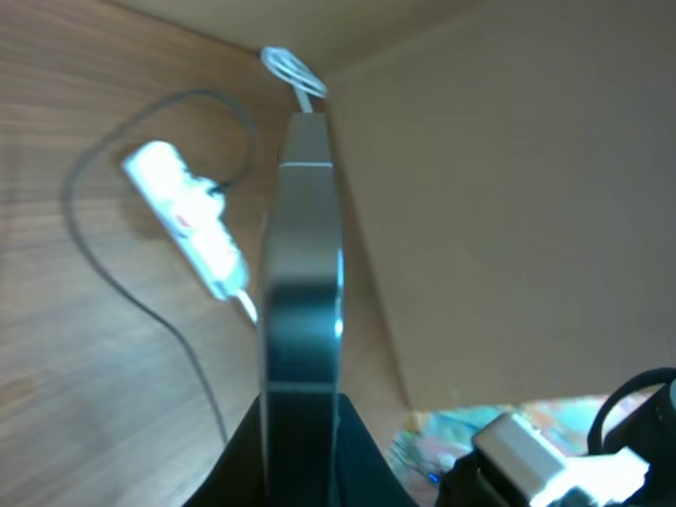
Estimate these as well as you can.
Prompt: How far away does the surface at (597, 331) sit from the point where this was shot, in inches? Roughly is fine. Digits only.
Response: 34

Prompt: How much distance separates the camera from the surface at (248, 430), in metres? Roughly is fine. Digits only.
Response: 0.07

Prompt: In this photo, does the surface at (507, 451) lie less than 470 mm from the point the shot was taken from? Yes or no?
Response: Yes

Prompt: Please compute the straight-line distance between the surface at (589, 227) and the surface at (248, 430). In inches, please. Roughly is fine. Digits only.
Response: 35

